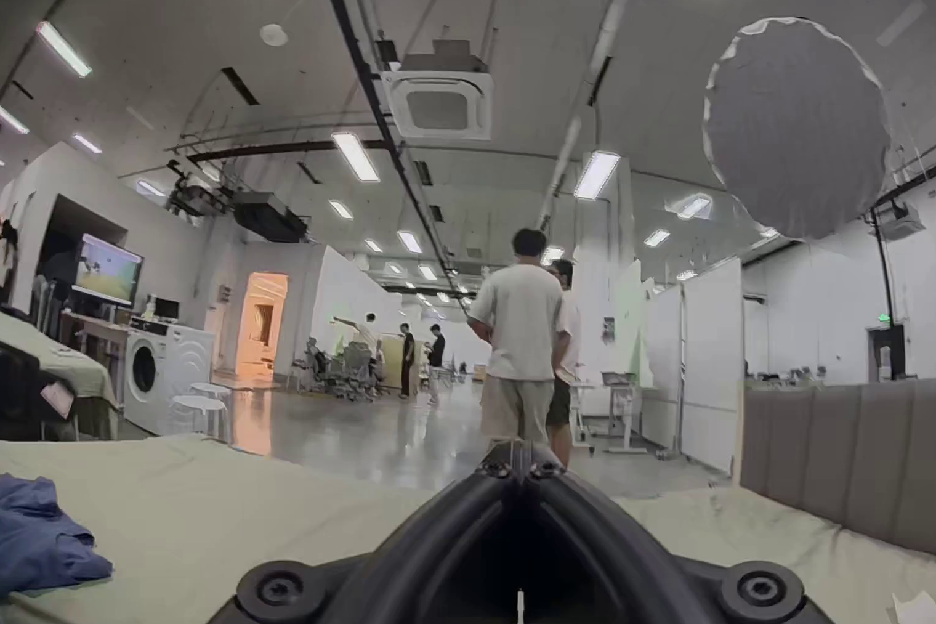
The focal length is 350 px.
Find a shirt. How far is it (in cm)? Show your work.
Pixel: (518, 300)
Edges: (507, 378), (520, 263)
Span in pixels = √((520 - 507)² + (378 - 263)²) = 116 px
Real span ≈ 68.6 cm
Distance from the camera = focal length × real span / span in pixels = 350 × 68.6 / 116 = 207.0 cm
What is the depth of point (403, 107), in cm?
308.1
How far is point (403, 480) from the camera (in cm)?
219.0
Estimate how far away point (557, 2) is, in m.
3.187
